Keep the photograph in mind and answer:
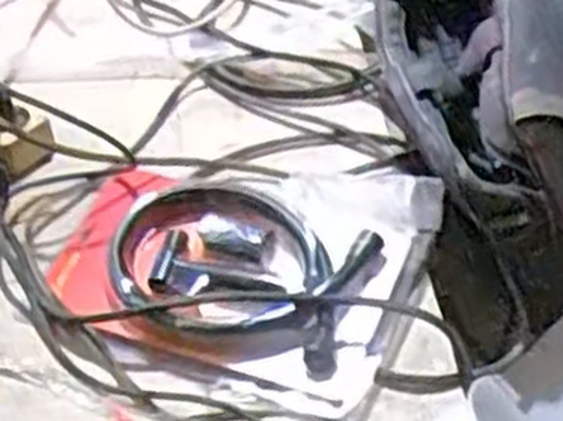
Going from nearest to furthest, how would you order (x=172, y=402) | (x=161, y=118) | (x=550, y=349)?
1. (x=172, y=402)
2. (x=550, y=349)
3. (x=161, y=118)

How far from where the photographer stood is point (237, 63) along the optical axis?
3.548 ft

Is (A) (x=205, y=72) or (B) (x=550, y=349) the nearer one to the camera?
(B) (x=550, y=349)

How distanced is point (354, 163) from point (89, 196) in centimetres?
24.2

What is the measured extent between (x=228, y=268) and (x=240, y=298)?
33mm

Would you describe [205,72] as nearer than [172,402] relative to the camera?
No

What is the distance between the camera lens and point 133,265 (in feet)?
2.85

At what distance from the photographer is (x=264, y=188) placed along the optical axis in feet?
3.08

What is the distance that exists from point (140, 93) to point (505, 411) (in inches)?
19.63

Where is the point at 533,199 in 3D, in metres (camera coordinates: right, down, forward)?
(0.203, -0.009, 0.857)

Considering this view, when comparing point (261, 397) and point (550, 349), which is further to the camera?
point (550, 349)

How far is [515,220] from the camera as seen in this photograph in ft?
2.82

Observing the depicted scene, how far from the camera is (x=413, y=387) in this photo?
0.81 meters

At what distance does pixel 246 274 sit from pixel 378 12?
309mm

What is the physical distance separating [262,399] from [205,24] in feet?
1.46

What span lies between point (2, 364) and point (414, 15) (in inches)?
19.11

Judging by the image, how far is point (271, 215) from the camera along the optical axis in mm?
900

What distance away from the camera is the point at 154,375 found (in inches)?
32.49

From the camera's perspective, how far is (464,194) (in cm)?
85.5

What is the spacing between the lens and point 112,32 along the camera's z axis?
1.12 m

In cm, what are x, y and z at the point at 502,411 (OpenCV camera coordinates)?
(17.4, 15.8, 83.0)

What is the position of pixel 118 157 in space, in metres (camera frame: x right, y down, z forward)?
(-0.145, -0.047, 0.944)

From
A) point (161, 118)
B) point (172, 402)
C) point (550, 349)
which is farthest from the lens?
point (161, 118)
